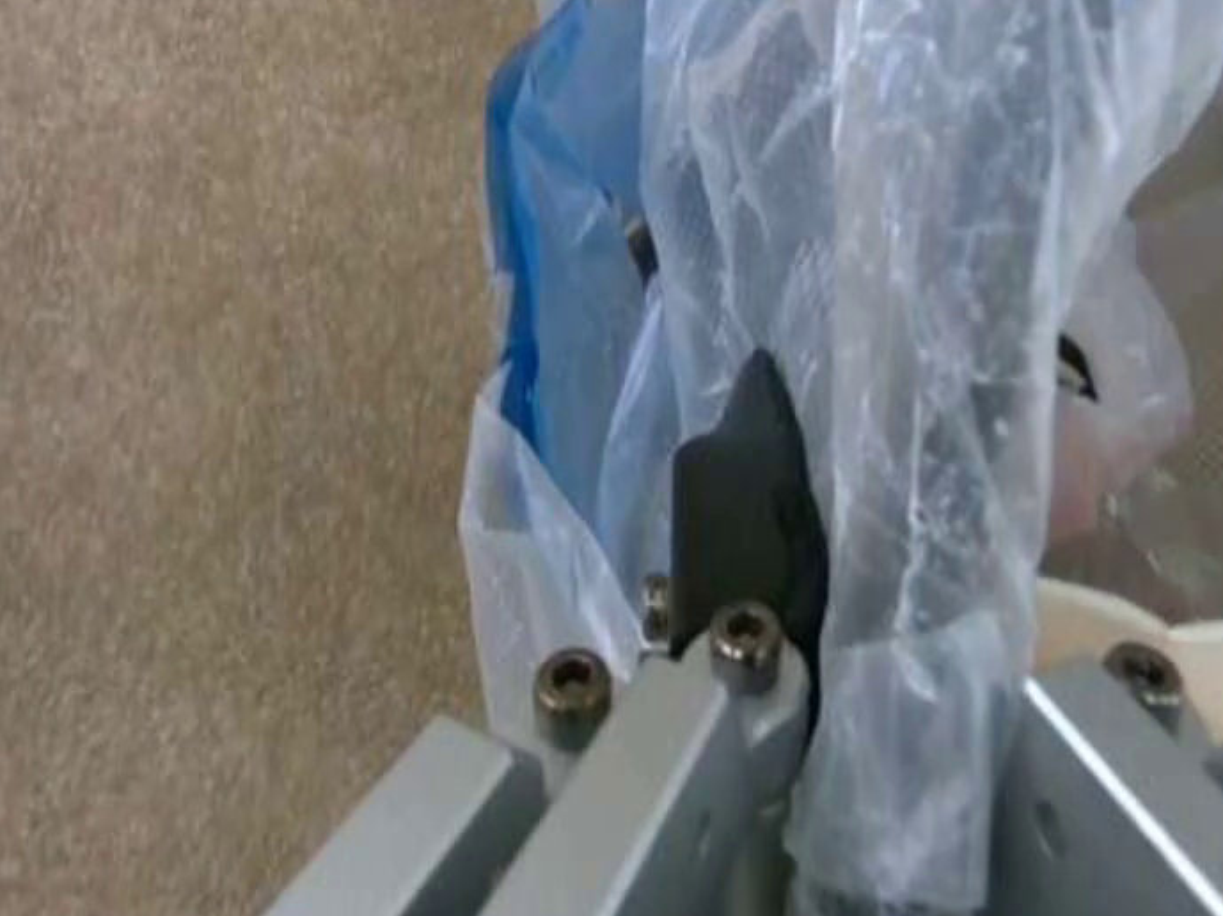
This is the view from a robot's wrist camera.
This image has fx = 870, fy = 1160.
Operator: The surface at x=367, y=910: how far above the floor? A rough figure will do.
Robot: 270 millimeters.
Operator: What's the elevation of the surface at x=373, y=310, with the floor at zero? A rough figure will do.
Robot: 0 millimeters.
